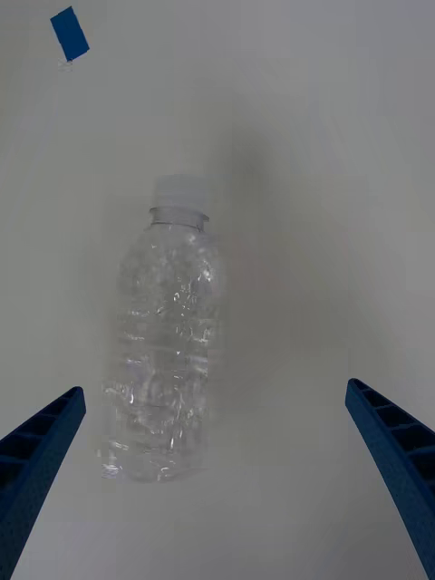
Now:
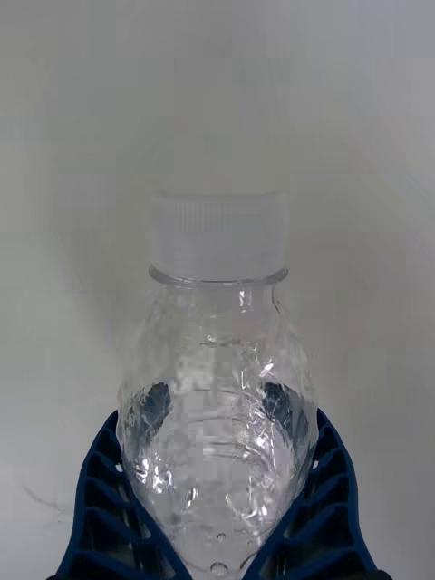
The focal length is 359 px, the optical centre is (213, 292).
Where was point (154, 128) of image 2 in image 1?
[114, 154]
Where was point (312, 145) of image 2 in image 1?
[216, 153]
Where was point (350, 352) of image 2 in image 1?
[259, 295]
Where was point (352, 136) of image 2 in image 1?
[242, 144]
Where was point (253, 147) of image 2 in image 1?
[178, 159]
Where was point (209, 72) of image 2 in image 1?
[147, 116]
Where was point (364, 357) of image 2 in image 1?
[270, 298]
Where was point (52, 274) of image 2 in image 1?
[46, 260]
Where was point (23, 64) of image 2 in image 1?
[32, 126]
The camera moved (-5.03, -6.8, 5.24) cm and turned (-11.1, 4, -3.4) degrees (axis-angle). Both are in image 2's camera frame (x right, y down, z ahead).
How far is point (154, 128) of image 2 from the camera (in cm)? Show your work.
In image 1: (114, 154)
Lens distortion: small
With the camera's turn undone = (114, 154) rotated by (11.1, -4, 3.4) degrees = (86, 55)
Shift in y = 55 - 128 = -73 px
Pixels from centre = 55 - 292 = -237 px
Depth = (focal length · move down - pixels from centre · move ahead) / shift = (359 · (-6.8) - (-237) · 5.24) / (-73) = (-2441.2 - (-1241.88)) / (-73) = -1199.32 / (-73) = 16.4 cm
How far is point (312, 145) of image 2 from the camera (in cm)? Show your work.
In image 1: (216, 153)
Lens distortion: small
With the camera's turn undone = (216, 153) rotated by (11.1, -4, 3.4) degrees = (201, 65)
Shift in x = 201 - 312 = -111 px
Pixels from centre = 201 - 213 = -12 px
Depth = (focal length · move right - pixels from centre · move ahead) / shift = (359 · (-5.03) - (-12) · 5.24) / (-111) = (-1805.77 - (-62.88)) / (-111) = -1742.89 / (-111) = 15.7 cm
